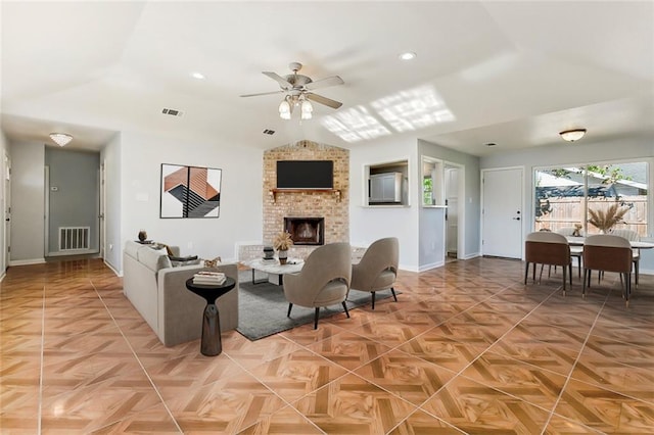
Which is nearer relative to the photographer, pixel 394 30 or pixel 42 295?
pixel 394 30

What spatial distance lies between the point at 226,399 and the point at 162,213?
4.64 m

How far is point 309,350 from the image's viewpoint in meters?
2.58

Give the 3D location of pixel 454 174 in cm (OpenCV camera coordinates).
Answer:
(315, -108, 789)

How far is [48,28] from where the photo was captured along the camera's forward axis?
2475mm

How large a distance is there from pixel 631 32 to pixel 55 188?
9.79 m

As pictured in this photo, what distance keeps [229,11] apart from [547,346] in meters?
3.79

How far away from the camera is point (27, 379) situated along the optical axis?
210 cm

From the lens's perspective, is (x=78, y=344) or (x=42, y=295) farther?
(x=42, y=295)

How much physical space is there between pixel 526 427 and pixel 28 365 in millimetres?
3258

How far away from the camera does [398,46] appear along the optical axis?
3100 millimetres

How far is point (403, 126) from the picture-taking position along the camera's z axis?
5418mm

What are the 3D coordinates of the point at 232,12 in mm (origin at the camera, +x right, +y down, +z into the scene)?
(-768, -1665, 2590)

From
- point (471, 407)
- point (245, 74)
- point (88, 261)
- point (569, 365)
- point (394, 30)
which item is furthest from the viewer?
point (88, 261)

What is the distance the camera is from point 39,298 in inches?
156

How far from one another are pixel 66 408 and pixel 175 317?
2.99 feet

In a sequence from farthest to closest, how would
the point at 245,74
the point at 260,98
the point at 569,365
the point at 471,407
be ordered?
the point at 260,98, the point at 245,74, the point at 569,365, the point at 471,407

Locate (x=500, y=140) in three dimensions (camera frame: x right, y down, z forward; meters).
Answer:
(3.26, -1.45, 6.00)

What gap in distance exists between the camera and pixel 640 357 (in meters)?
2.45

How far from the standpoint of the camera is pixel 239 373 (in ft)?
7.27

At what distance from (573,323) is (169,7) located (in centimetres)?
469

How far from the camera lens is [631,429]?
5.42ft

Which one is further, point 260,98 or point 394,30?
point 260,98
